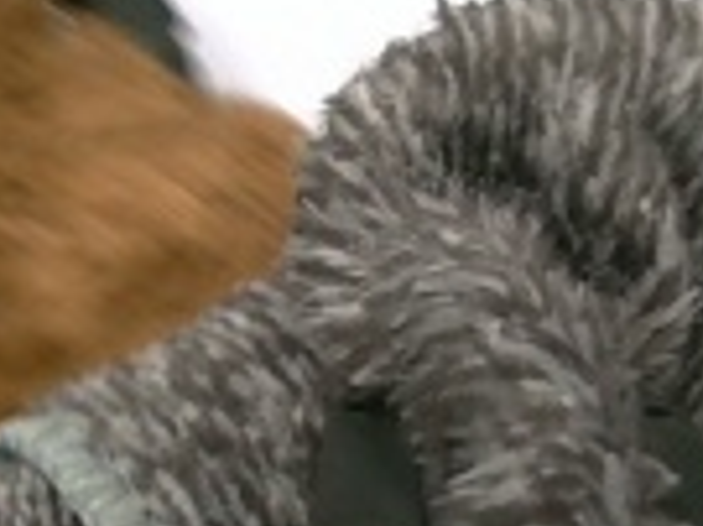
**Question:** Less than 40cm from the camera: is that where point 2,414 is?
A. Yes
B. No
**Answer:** A.

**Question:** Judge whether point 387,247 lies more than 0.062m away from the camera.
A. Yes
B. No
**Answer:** A.

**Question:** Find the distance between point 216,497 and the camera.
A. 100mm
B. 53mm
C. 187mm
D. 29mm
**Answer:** A.

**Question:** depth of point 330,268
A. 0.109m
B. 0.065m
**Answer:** A.

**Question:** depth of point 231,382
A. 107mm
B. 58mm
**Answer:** A.

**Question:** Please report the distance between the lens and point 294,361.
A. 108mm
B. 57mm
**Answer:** A.

